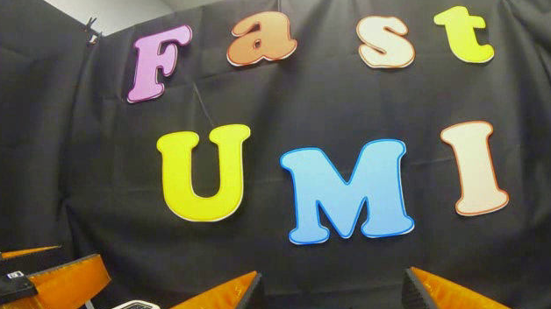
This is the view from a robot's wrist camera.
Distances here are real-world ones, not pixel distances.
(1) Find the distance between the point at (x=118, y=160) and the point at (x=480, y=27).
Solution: 1.393 m.
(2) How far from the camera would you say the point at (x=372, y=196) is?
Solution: 0.684 m.
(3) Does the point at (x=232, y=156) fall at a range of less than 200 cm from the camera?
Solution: Yes.
